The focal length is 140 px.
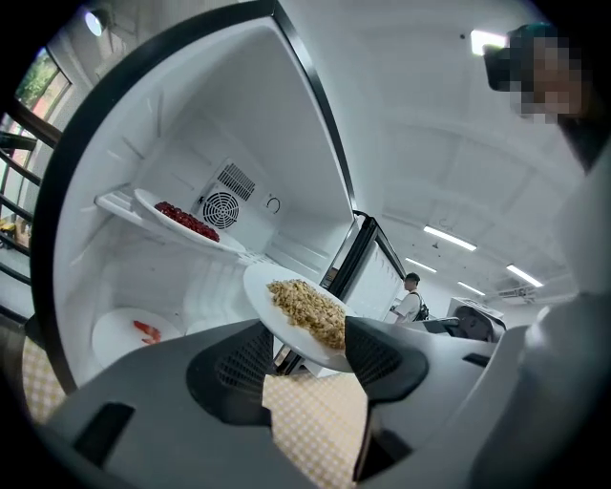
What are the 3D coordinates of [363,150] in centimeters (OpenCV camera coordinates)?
(83.4, -142.4, 184.5)

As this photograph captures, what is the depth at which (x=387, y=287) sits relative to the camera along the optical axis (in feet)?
1.573

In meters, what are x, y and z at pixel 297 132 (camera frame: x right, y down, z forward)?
(-0.013, -0.155, 0.167)

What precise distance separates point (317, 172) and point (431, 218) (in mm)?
4243

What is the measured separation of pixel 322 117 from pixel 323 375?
19.73 inches

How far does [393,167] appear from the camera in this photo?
257.5cm

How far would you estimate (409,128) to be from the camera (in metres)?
1.699

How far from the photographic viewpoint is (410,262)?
5.076m

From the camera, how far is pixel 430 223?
3.148 metres

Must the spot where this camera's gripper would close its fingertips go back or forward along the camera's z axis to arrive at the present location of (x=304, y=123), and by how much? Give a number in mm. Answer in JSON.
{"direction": "forward", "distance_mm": 39}

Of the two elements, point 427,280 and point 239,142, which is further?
point 427,280

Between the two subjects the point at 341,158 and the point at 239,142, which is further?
the point at 239,142

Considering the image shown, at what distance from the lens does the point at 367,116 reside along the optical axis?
1571 millimetres

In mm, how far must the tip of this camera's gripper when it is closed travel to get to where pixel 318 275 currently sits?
225

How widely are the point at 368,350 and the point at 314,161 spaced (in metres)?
0.244

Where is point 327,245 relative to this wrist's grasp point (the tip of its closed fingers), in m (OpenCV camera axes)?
(0.042, -0.053, 0.238)

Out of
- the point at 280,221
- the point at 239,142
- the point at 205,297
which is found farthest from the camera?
the point at 280,221

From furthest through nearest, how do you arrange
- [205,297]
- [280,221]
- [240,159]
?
[280,221], [205,297], [240,159]

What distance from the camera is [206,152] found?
21.3 cm

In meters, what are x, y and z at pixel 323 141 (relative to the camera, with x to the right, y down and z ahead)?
(0.021, -0.139, 0.168)

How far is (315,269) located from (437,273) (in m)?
6.429

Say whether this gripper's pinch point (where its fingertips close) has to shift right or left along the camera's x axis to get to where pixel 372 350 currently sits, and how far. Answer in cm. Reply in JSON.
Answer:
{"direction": "right", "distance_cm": 2.6}

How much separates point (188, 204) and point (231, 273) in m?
0.213

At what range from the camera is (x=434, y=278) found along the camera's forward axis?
433.1 centimetres

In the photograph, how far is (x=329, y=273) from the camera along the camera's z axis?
339mm

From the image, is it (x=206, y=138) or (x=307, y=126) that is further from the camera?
(x=206, y=138)

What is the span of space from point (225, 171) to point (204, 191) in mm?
61
